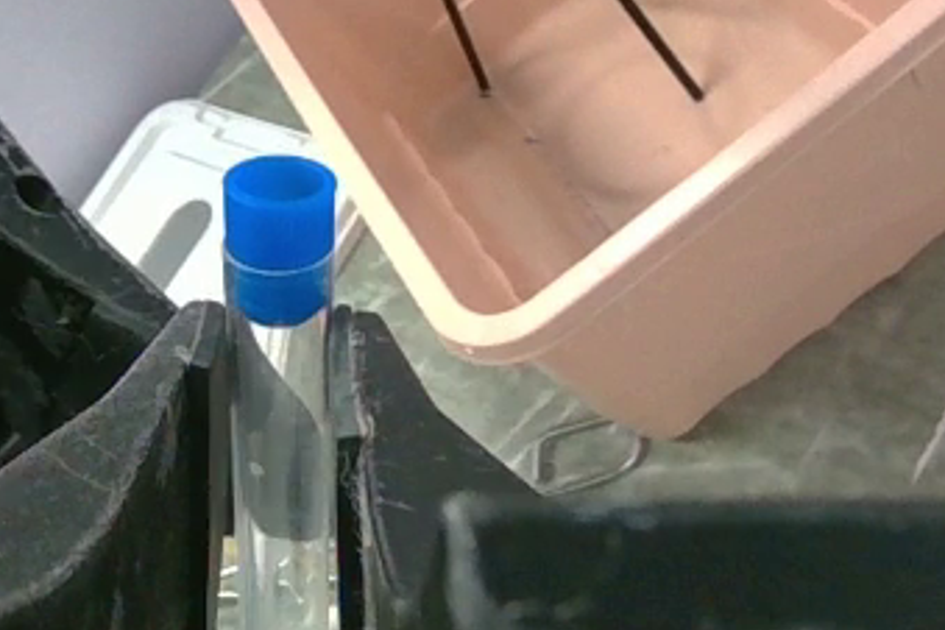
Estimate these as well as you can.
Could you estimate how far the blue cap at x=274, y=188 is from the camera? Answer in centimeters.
14 cm
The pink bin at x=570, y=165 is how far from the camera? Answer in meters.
0.58 m
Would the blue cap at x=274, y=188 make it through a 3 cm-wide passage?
Yes
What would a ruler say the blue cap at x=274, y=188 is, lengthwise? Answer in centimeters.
2 cm
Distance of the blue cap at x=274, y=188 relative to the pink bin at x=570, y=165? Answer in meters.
0.46 m
